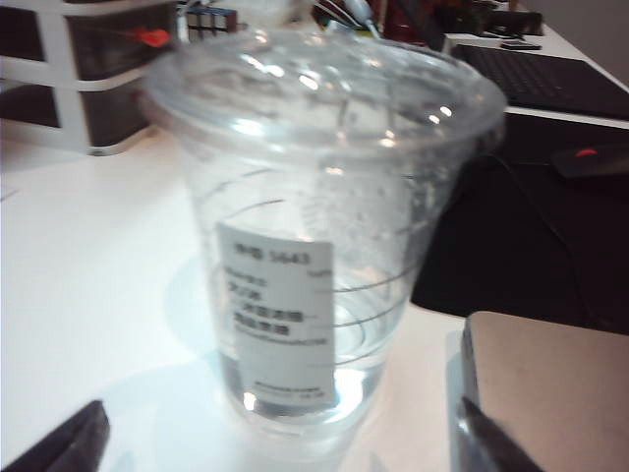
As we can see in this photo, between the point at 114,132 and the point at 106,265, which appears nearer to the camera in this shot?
the point at 106,265

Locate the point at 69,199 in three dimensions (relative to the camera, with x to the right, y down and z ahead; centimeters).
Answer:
(-16.6, -2.5, 29.4)

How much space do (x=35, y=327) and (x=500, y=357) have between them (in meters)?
0.199

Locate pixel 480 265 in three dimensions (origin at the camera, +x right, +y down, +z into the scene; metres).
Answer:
(0.090, 0.016, 0.255)

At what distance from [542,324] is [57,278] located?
23.2 centimetres

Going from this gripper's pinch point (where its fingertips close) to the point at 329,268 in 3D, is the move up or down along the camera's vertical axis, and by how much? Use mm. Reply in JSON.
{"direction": "up", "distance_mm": 30}

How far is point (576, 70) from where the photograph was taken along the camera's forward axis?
0.681m

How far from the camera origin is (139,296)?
8.71 inches

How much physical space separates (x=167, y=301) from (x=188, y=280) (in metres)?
0.018

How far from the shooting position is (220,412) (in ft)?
0.559

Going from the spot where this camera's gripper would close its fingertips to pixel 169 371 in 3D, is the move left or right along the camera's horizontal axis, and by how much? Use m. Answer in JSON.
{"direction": "left", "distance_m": 0.054}

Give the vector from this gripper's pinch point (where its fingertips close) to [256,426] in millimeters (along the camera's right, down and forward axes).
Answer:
(-16, 32, 72)

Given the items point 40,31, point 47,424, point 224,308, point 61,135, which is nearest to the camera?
point 224,308

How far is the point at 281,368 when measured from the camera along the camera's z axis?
0.445ft

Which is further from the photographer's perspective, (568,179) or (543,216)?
(568,179)

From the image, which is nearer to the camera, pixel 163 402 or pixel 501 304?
pixel 163 402

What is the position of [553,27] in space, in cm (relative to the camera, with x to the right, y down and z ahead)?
(91.5, -83.3, 177.4)

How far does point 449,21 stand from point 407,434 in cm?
86.4

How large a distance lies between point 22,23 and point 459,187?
0.334 meters

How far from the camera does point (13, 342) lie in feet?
0.627

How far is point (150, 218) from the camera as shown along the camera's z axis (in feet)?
0.925

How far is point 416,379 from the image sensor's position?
7.51 inches

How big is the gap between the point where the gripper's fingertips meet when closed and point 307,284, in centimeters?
3.2

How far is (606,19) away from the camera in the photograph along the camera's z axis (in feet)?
5.655

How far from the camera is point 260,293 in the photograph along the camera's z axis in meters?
0.118

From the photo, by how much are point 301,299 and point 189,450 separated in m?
0.082

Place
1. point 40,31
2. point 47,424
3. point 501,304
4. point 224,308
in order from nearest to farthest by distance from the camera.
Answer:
1. point 224,308
2. point 47,424
3. point 501,304
4. point 40,31
